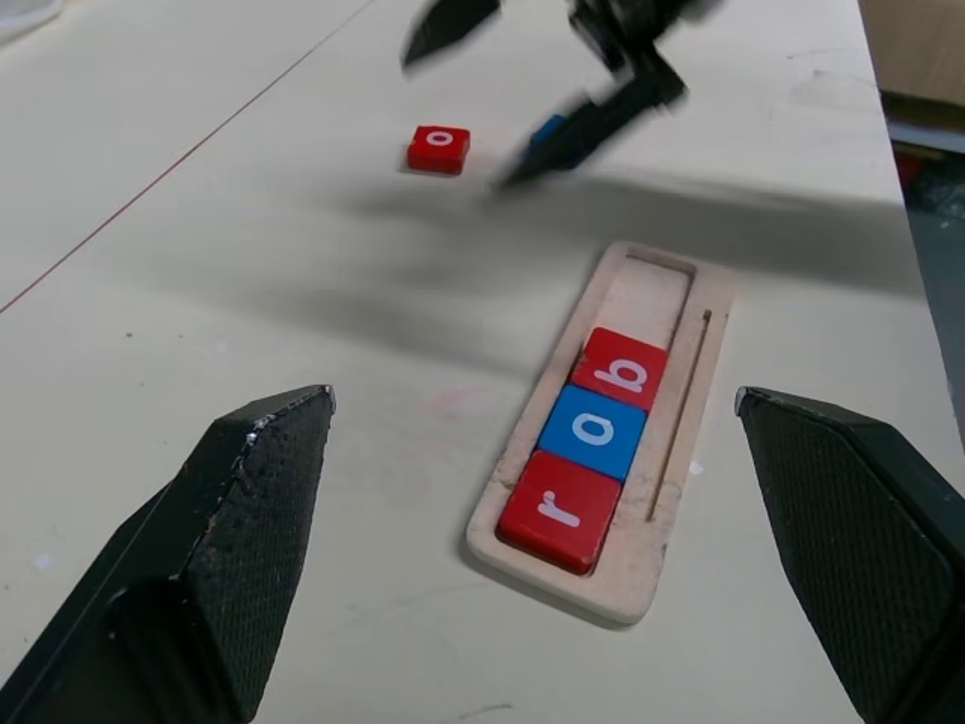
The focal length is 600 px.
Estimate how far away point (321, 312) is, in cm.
26.1
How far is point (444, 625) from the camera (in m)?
0.178
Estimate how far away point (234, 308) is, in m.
0.262
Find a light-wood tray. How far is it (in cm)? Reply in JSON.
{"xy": [664, 303], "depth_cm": 26.8}
